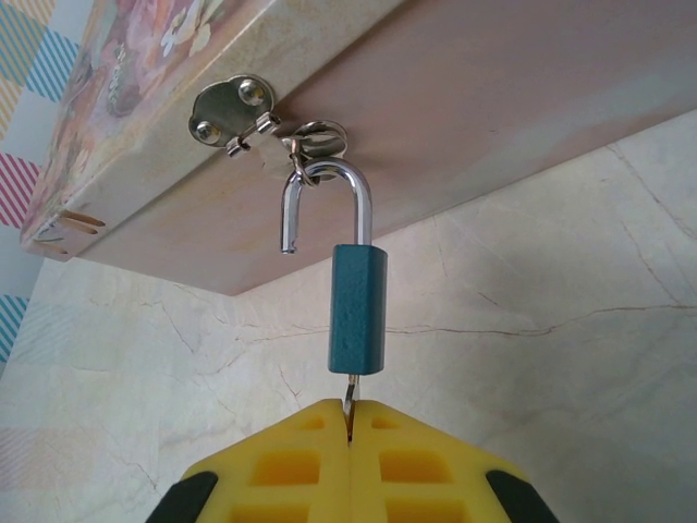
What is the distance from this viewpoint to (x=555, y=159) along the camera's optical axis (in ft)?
0.376

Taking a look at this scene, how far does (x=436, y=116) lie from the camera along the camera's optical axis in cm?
9.7

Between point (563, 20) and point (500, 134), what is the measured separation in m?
0.030

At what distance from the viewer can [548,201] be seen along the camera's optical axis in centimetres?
11.6

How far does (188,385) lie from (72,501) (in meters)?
0.144

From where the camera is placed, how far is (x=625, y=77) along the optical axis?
3.52 inches

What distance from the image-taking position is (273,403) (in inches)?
6.61

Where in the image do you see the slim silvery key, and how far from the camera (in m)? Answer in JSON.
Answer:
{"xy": [349, 394], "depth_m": 0.088}

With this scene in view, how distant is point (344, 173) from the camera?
0.092 metres

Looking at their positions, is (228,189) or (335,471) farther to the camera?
(228,189)

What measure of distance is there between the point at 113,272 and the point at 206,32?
0.300m

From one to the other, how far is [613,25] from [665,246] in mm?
49

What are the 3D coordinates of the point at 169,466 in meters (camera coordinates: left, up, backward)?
(0.084, -0.099, -0.206)

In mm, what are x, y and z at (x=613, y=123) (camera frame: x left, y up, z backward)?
(-65, 34, -102)

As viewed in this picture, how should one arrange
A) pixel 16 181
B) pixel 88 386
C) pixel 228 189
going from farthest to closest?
1. pixel 16 181
2. pixel 88 386
3. pixel 228 189

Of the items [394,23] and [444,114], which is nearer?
[394,23]

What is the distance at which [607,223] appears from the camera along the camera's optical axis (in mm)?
104

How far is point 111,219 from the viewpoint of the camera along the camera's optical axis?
0.420 ft
